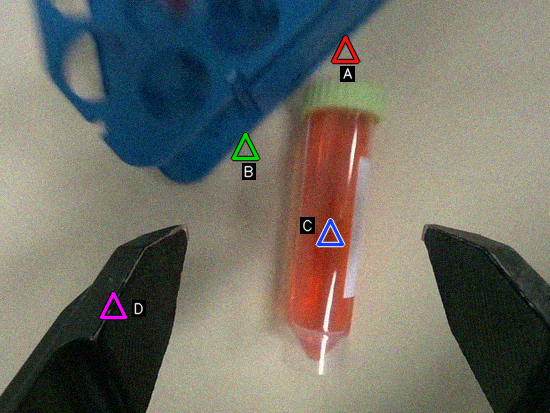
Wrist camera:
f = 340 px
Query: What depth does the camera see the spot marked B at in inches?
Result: 6.7 in
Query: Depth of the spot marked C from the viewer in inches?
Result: 5.4 in
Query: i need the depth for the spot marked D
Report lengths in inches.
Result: 2.4 in
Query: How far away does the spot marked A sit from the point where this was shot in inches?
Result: 6.5 in
